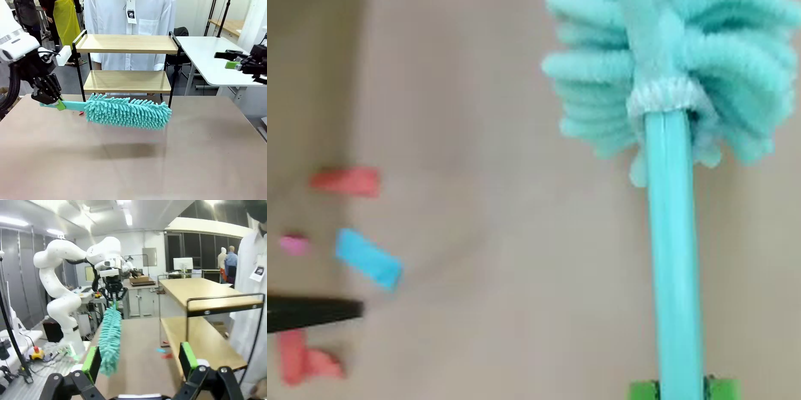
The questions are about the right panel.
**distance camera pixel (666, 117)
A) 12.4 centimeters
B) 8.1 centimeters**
A

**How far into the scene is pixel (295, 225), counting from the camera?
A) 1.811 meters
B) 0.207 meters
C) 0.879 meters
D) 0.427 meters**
D

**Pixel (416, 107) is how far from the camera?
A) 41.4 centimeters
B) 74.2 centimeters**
A

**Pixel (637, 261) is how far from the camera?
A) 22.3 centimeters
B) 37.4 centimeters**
B

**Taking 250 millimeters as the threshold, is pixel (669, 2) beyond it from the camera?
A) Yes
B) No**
B

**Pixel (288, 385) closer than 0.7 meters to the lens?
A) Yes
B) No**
A

